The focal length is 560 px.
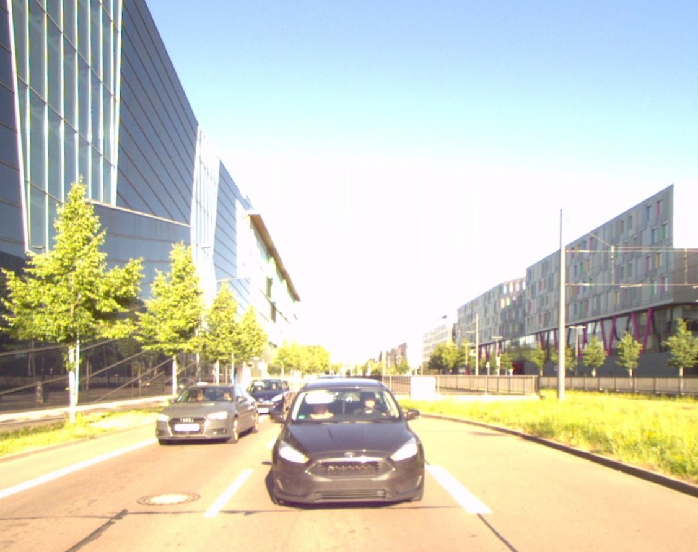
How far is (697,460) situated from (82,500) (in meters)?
9.51

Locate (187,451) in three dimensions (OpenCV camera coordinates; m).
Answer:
(-3.57, 3.86, 11.78)

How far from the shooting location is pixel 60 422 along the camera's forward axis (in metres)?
17.8

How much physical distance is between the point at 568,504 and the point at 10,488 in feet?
26.7

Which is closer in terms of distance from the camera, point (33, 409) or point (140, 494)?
point (140, 494)

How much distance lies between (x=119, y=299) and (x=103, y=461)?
652cm

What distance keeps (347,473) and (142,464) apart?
6399 millimetres

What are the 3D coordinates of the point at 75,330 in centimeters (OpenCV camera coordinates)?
(-747, 152, 1510)

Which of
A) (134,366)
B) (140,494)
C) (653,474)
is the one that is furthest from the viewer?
(134,366)

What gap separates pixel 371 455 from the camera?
20.1 ft

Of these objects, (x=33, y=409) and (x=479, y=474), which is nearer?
(x=479, y=474)

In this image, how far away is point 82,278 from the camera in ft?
50.1

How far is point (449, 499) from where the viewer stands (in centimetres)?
706

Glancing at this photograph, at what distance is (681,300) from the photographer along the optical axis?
79.3 m

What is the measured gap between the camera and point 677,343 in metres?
57.4

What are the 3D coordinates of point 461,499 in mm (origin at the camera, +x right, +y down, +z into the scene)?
(1468, 2949, 7071)

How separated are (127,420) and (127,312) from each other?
4350mm

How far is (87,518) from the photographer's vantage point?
6.25m

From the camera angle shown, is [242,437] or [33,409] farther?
[33,409]

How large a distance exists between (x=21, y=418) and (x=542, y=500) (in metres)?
18.4

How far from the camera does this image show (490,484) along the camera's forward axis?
8.05 meters

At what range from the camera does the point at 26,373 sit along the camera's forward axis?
68.0ft

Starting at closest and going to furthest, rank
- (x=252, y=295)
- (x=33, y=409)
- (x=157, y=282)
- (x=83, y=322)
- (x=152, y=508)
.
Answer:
1. (x=152, y=508)
2. (x=83, y=322)
3. (x=33, y=409)
4. (x=157, y=282)
5. (x=252, y=295)
